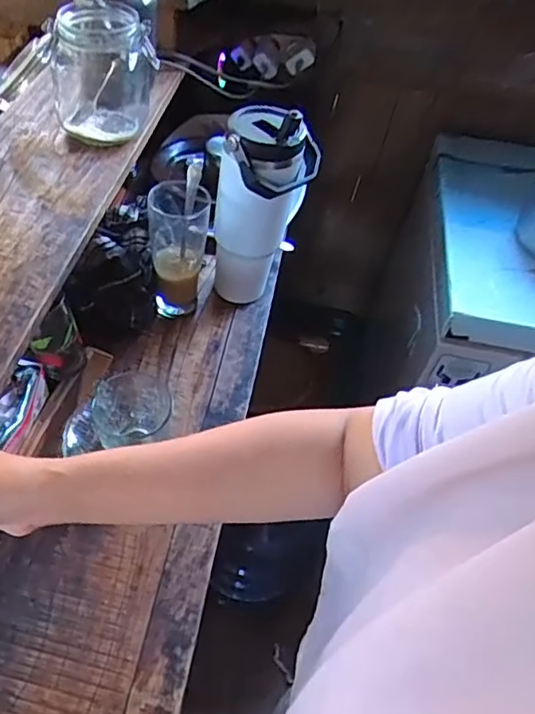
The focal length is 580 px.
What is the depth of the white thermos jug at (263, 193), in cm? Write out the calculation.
Edges: (249, 105), (258, 299)
Real size ≈ 23.2 cm
Apparent size = √((258 - 249)² + (299 - 105)²) = 194 px
Distance = focal length × real size / apparent size = 580 × 23.2 / 194 = 69.4 cm
